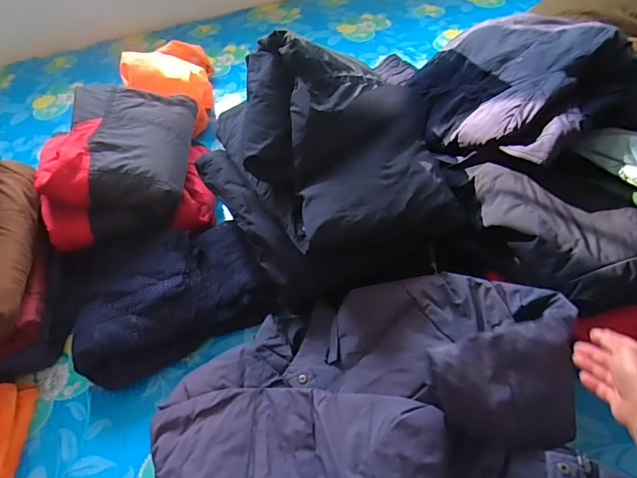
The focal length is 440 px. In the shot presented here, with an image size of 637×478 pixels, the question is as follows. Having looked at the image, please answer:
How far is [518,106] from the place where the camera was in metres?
0.730

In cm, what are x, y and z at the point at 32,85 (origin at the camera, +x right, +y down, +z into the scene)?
(-90.5, -48.5, 138.8)

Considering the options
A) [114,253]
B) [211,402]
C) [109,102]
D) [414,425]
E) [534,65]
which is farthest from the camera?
[109,102]

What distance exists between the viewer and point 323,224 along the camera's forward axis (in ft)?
2.135

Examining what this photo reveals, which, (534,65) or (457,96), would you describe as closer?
(534,65)

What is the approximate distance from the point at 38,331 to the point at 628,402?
0.855m

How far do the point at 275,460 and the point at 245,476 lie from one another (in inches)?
1.76

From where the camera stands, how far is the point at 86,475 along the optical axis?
0.684 metres

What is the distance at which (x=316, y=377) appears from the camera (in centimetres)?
68.2

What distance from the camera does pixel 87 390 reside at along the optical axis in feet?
2.513

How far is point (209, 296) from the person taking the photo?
2.634 ft

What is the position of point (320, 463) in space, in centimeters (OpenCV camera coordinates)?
(0.2, 30.7, 59.9)

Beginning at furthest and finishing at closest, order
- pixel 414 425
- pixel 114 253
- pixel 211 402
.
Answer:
pixel 114 253, pixel 211 402, pixel 414 425

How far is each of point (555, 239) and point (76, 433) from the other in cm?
82.4

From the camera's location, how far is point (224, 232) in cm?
85.1

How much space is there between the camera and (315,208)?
2.194 feet

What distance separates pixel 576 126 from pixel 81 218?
0.881m

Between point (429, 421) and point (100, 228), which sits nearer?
point (429, 421)

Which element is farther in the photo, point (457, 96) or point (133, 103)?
point (133, 103)

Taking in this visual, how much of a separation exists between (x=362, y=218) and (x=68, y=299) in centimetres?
60.2

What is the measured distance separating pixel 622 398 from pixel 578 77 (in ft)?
1.670

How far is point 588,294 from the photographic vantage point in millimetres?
640

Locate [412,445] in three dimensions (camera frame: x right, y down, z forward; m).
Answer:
(0.122, 0.270, 0.573)
